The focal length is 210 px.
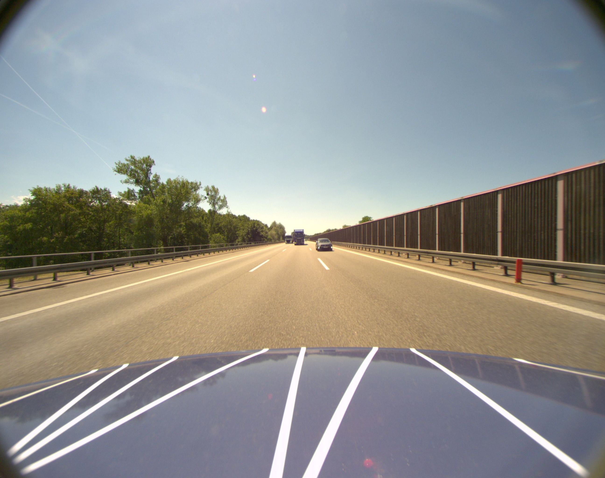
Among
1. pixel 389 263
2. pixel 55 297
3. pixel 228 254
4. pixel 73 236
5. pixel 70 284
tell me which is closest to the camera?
pixel 55 297

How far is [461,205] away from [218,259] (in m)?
17.6

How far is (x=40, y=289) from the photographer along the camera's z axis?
7.73m

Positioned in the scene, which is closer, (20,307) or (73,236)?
(20,307)

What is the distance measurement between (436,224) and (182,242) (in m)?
67.1

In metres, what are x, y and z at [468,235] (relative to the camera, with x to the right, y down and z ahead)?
(8.00, -0.29, 10.33)

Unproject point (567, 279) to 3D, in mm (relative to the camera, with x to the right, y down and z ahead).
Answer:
(6502, 940, 5245)

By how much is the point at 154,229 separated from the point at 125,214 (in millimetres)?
19485

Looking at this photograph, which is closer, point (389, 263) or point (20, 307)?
point (20, 307)

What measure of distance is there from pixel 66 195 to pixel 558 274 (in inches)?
3327

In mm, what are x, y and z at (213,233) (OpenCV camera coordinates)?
(-33342, -3079, 78453)

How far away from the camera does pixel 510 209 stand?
824 centimetres

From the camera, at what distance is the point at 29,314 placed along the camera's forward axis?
531 centimetres

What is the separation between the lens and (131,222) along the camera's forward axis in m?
62.1

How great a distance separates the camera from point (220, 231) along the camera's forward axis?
78.5 meters

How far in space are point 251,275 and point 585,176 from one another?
1166 cm

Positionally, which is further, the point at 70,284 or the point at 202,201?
the point at 202,201

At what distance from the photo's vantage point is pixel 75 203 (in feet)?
180

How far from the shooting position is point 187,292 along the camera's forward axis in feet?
23.4

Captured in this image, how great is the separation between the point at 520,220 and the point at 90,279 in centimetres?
1798

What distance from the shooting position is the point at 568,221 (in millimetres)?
6440

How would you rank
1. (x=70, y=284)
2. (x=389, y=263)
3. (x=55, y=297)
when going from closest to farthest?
(x=55, y=297), (x=70, y=284), (x=389, y=263)

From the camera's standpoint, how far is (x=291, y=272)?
1054 centimetres
